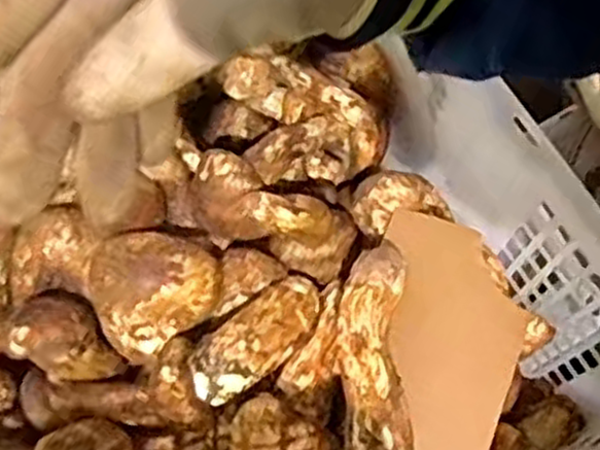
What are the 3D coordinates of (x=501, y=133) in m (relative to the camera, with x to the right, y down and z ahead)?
(0.098, -0.045, 0.373)

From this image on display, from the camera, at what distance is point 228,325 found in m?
0.384

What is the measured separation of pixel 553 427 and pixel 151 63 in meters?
0.313

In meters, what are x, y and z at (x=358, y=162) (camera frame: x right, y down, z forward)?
(0.036, -0.038, 0.468)

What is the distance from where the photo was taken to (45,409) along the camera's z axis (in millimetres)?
392

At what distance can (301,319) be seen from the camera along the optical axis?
39.1cm

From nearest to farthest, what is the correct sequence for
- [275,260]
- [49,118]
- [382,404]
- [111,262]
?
[49,118] < [382,404] < [111,262] < [275,260]

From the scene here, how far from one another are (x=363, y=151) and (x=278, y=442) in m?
0.184

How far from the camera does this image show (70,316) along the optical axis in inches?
15.56

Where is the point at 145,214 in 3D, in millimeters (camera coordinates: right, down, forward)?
(-81, -5, 411)

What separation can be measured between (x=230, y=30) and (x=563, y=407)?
0.307 m

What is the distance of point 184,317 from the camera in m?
0.392

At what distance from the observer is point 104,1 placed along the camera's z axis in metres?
0.220

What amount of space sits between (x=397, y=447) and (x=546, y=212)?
13.6 centimetres

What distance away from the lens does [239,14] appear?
201 millimetres

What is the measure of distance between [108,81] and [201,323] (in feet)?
0.708

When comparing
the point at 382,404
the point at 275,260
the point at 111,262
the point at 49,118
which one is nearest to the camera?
the point at 49,118

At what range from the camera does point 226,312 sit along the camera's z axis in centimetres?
40.6

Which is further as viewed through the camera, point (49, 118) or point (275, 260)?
point (275, 260)

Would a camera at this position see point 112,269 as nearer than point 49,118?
No

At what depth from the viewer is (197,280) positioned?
1.274ft

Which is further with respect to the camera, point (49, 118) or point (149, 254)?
point (149, 254)

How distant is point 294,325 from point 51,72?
0.206m
